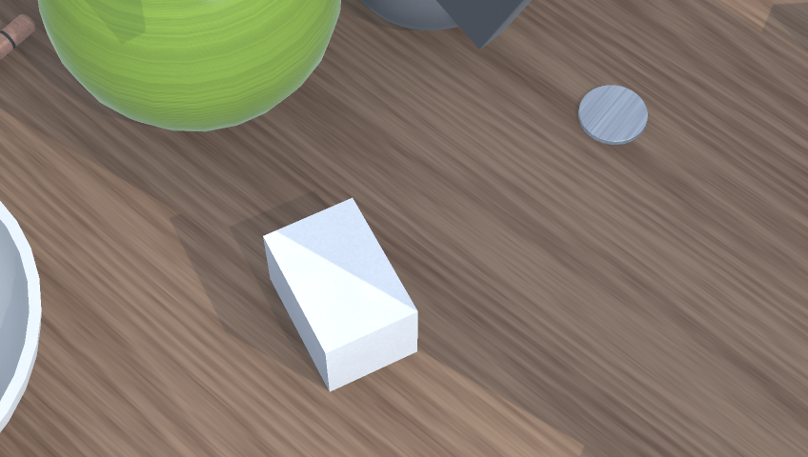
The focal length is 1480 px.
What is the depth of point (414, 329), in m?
0.385
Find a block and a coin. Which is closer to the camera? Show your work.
Block: at (341, 293), depth ≈ 37.9 cm
Coin: at (613, 114), depth ≈ 43.4 cm
Depths: 37.9 < 43.4
Closer to the camera: block
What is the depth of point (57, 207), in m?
0.420
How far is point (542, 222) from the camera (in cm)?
41.8
